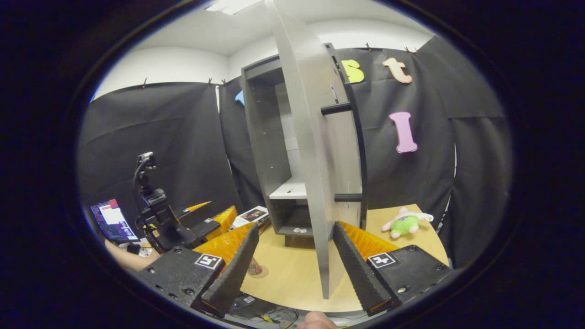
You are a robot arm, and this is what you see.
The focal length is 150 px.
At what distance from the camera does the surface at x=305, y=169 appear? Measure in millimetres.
~108 mm
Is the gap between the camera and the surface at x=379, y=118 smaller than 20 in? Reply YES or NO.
NO
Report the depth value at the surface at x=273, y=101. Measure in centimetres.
~63.0 cm
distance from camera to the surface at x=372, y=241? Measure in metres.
~0.092 m
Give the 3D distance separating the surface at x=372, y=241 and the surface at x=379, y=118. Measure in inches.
~33.8 in
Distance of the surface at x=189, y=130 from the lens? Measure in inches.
~32.4 in
